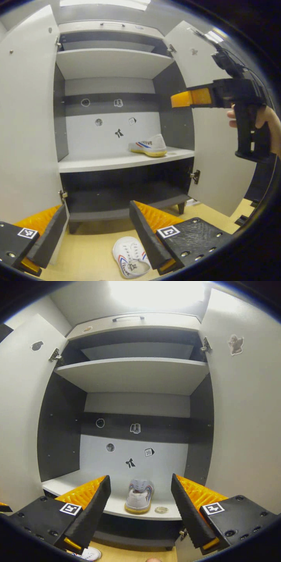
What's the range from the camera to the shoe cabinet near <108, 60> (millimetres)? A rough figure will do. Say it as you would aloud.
four hundred six millimetres
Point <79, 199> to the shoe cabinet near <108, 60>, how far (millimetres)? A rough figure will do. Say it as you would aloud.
six hundred sixty-six millimetres
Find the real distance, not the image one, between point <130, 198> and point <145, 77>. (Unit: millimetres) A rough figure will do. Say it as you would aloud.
six hundred sixty-nine millimetres
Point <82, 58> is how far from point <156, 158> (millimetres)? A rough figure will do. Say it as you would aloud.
four hundred eighty-five millimetres
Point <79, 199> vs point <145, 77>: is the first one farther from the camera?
no
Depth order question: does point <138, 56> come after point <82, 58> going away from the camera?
yes
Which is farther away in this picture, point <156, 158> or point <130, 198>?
point <130, 198>
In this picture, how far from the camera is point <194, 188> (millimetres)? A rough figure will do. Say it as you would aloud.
four hundred twenty-seven millimetres
